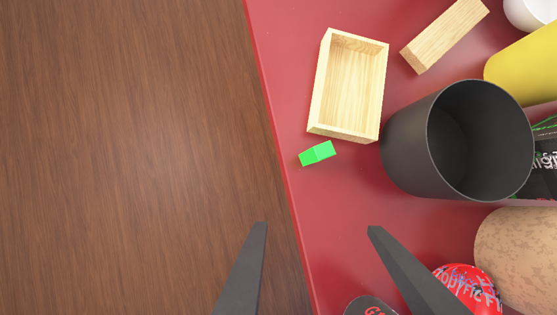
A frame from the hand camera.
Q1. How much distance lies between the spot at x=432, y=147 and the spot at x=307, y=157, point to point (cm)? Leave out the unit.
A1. 15.7

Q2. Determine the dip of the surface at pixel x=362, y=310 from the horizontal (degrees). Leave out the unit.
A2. 90

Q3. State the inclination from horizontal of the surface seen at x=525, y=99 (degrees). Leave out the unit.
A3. 87

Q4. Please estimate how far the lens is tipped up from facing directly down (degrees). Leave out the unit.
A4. 11

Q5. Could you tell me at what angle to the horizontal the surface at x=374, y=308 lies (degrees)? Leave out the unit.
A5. 90

